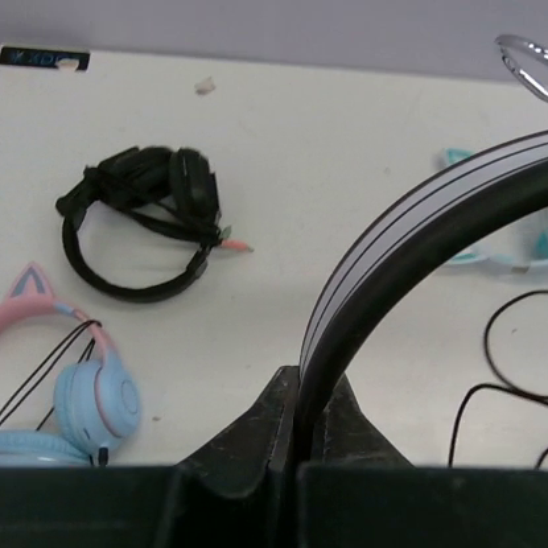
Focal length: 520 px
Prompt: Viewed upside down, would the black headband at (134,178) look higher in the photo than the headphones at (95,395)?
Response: no

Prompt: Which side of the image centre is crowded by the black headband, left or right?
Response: left

